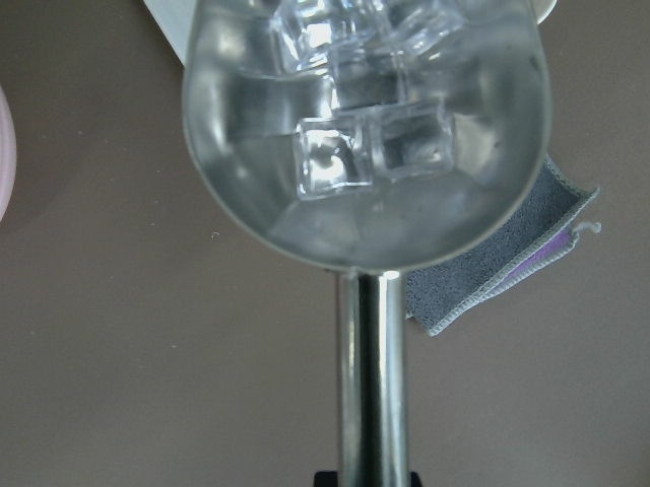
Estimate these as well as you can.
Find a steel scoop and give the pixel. (370, 335)
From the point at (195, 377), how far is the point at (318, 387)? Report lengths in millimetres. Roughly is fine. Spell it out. seventy-nine millimetres
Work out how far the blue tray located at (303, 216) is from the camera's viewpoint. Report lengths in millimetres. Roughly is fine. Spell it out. no blue tray in this image
